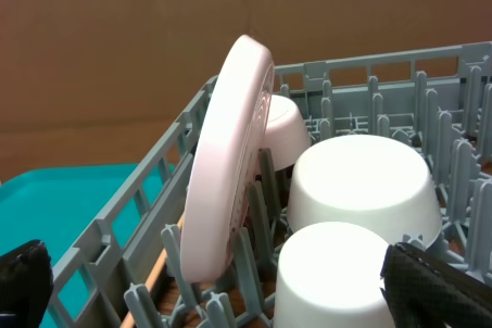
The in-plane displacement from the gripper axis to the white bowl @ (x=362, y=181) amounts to 0.10 meters right and 0.06 meters down.
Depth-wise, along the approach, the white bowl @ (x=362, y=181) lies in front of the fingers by 0.14 meters.
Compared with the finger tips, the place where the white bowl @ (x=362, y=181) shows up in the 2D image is higher.
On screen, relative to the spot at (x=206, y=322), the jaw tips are higher.
